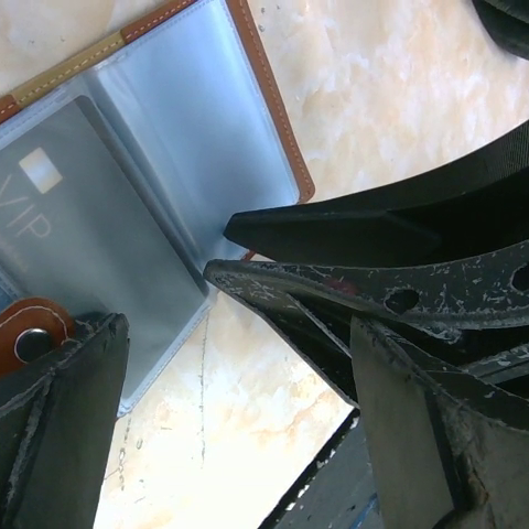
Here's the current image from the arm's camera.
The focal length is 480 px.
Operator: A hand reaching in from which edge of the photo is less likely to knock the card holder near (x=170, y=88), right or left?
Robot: right
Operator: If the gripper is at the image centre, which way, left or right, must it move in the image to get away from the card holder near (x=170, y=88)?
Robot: right
